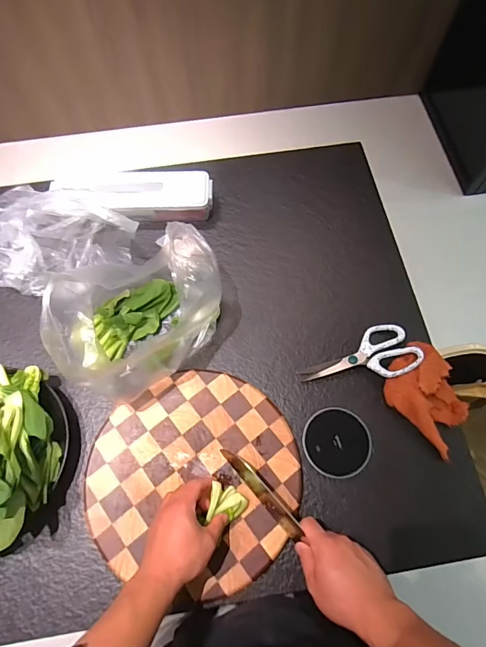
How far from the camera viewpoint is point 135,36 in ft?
5.091

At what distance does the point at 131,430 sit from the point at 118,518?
0.126 m

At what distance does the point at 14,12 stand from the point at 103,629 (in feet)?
6.506

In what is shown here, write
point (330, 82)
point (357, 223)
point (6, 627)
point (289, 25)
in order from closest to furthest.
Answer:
point (6, 627) < point (357, 223) < point (289, 25) < point (330, 82)

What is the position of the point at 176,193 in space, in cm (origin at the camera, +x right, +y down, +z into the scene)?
(-12.7, -24.8, 75.1)

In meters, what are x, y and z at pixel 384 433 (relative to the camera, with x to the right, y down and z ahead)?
(0.224, 0.175, 0.627)

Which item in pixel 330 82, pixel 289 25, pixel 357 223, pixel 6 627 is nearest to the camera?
pixel 6 627

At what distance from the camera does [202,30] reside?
1.603 m

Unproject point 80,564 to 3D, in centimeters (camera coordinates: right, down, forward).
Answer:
(-23.8, 35.2, 57.6)

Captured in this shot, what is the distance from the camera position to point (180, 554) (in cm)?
46.3

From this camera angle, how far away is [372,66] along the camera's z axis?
5.924ft

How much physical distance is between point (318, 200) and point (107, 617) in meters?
0.742

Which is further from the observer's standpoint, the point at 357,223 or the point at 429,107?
the point at 429,107

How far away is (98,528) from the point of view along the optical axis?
0.574 meters

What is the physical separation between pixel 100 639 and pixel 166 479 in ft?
0.763

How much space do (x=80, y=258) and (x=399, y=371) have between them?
0.603 metres

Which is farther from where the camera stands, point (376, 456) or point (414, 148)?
point (414, 148)

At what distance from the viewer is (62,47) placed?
158.1 cm

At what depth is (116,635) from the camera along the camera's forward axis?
38.2cm

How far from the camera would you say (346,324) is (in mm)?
708

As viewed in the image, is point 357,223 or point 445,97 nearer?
point 357,223

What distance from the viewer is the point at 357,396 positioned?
0.656 metres

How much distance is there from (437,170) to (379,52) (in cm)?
59.5
